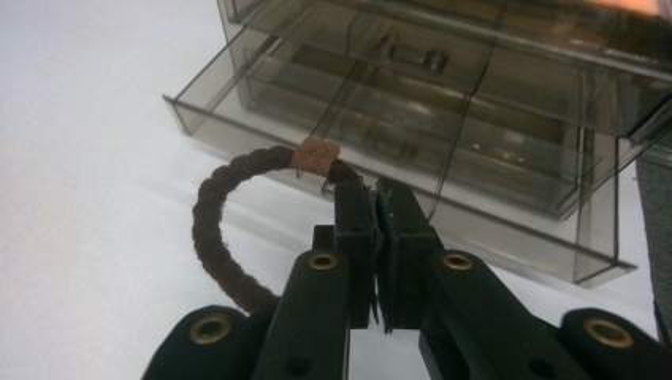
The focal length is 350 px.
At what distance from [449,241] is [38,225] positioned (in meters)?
0.246

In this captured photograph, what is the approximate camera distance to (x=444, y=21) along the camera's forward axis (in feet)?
0.515

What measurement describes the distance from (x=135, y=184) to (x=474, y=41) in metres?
0.215

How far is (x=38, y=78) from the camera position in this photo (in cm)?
28.0

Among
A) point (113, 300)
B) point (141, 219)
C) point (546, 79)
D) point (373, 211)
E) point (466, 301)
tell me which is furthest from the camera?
point (141, 219)

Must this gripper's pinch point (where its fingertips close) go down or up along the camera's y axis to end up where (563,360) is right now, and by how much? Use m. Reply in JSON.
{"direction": "down", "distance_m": 0.017}

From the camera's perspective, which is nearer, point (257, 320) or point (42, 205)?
point (257, 320)

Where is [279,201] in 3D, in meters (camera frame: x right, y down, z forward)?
(-0.035, 0.008, 0.219)

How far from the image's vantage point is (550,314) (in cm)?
18.5

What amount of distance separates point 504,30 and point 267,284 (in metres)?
0.170

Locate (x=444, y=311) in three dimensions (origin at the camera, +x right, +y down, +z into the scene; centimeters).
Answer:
(2.0, 2.2, 6.4)

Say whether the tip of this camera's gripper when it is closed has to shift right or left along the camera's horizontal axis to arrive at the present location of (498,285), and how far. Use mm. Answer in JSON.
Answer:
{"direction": "right", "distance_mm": 21}

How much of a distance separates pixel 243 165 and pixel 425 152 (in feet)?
0.537

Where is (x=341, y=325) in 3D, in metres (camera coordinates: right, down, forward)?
(0.001, 0.021, 0.054)

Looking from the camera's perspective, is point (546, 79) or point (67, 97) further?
point (67, 97)

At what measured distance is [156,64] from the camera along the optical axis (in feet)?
0.965

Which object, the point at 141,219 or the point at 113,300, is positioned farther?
the point at 141,219

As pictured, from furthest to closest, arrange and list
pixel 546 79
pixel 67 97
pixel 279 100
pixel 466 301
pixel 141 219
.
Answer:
1. pixel 67 97
2. pixel 279 100
3. pixel 141 219
4. pixel 546 79
5. pixel 466 301

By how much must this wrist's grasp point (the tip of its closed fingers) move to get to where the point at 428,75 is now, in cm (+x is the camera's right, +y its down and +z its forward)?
(3.8, -6.4, 5.9)

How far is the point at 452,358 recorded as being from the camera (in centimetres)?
6.6

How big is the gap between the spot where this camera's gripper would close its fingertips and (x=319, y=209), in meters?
0.107

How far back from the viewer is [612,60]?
0.141 m

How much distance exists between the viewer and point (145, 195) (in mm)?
219

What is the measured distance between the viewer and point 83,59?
29.6 cm

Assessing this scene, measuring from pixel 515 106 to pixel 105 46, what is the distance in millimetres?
337

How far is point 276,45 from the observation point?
20.7 cm

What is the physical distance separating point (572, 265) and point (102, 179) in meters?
0.270
